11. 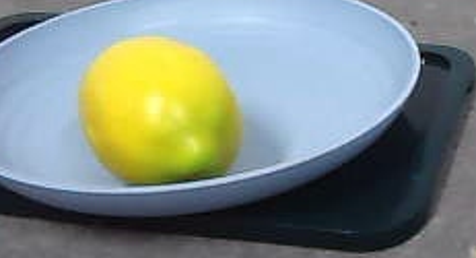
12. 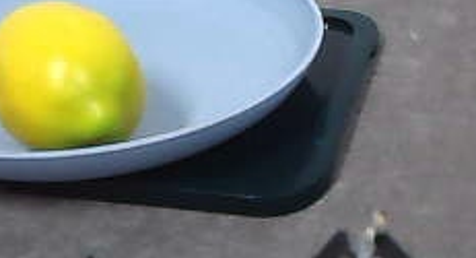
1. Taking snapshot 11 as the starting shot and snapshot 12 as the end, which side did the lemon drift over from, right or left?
right
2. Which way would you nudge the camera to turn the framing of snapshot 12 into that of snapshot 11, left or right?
left
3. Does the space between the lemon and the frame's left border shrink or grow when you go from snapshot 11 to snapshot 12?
shrink
